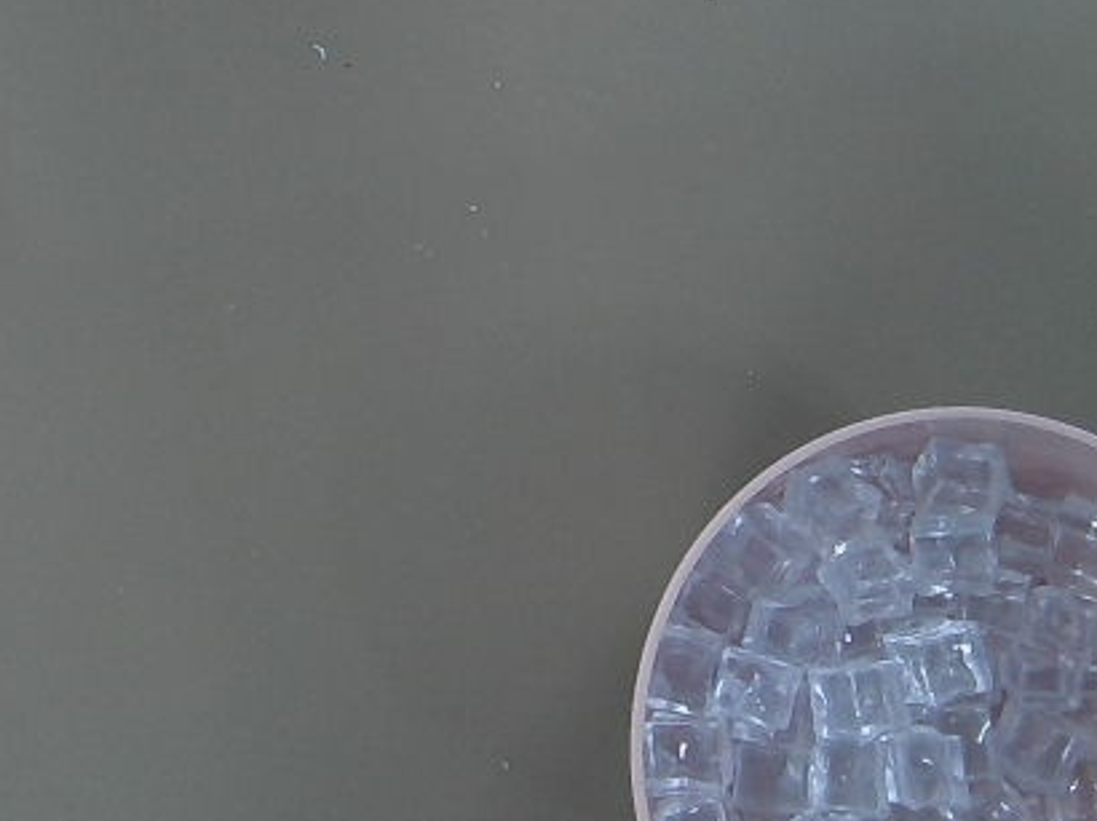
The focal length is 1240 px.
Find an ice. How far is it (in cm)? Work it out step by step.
Pixel: (857, 699)
Opposite edges: (813, 704), (903, 694)
Size in pixels = √((903 - 813)² + (704 - 694)²) = 91 px
Real size ≈ 2.9 cm
Distance from the camera = focal length × real size / size in pixels = 1240 × 2.9 / 91 = 39.5 cm
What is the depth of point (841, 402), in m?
0.464
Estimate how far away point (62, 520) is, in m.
0.454
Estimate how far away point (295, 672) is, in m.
0.448
